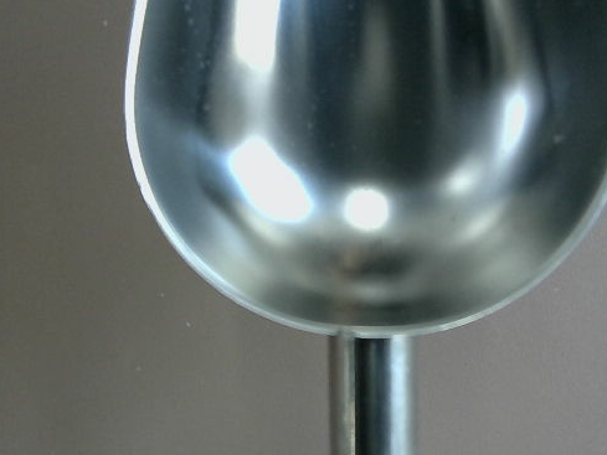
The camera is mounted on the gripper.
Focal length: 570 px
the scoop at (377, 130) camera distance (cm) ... 14.3
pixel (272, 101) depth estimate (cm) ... 14.2
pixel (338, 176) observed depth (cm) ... 14.2
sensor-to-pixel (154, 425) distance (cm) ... 23.8
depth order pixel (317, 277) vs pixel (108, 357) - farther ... pixel (108, 357)
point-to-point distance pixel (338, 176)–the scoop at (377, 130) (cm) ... 1.5
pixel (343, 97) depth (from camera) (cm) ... 14.3
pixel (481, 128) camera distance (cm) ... 14.4
